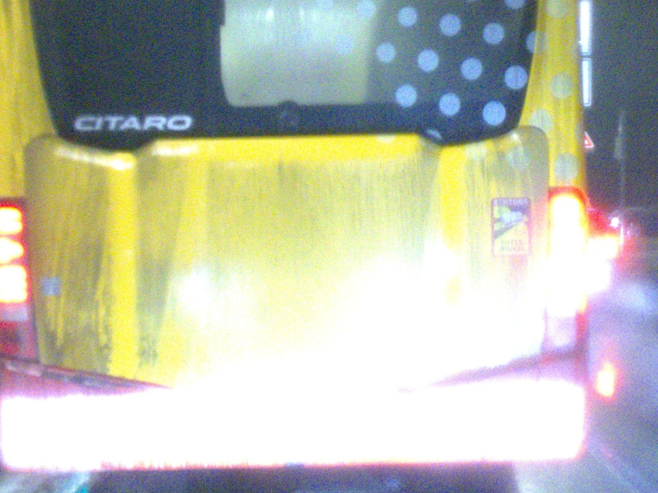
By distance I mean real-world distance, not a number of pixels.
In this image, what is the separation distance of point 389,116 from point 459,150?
321mm

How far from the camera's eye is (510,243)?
23.5ft

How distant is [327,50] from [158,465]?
5.80 feet

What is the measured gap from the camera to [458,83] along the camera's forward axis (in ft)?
23.3

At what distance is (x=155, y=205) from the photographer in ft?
23.3

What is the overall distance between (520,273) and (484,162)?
46 centimetres

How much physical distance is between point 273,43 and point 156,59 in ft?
1.53

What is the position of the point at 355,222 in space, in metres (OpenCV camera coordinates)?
(0.10, -0.09, 7.15)

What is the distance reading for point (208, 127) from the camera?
23.4 ft

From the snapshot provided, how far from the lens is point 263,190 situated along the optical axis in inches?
280

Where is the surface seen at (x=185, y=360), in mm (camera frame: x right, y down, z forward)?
(-567, 449, 7132)

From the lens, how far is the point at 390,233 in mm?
7133

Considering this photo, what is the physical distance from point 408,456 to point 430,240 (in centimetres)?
86

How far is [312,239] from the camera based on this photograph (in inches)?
280

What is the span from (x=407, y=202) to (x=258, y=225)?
0.60m

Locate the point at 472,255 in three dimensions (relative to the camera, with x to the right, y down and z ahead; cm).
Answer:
(57, 3, 716)

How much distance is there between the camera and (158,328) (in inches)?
281

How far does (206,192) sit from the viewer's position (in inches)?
281
